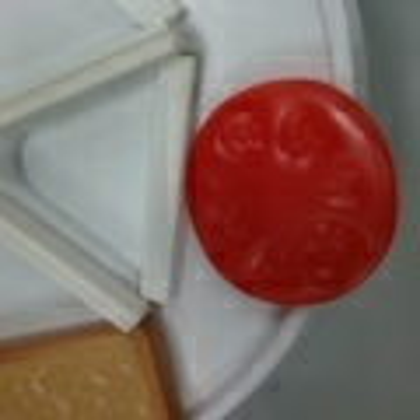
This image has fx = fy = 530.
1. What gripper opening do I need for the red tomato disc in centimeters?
About 6.3 cm.
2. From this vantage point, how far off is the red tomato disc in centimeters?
About 15.6 cm.
